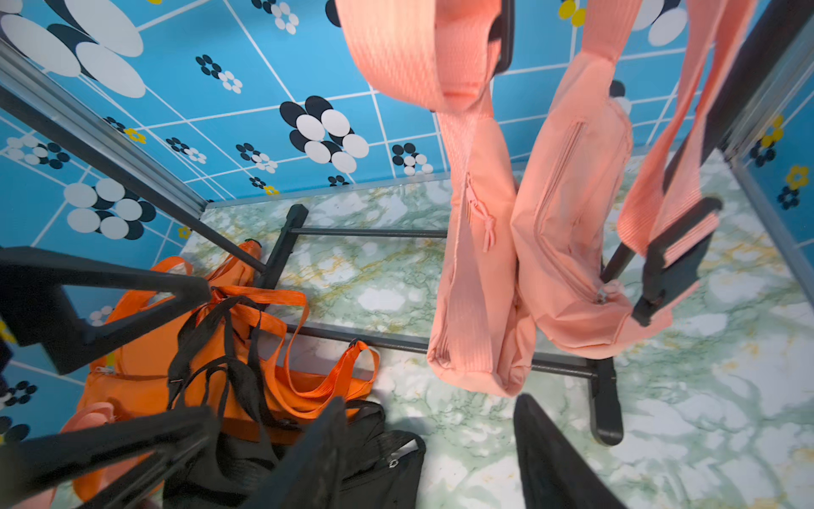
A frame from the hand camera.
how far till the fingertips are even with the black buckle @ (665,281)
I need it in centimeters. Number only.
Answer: 6.6
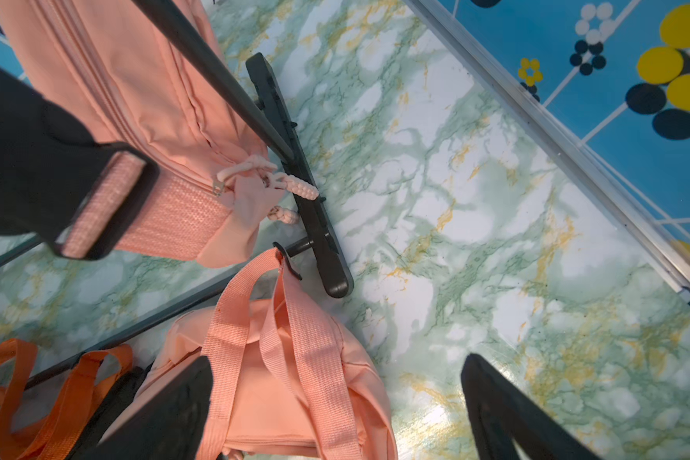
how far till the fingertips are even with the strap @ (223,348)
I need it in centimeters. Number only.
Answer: 11.0
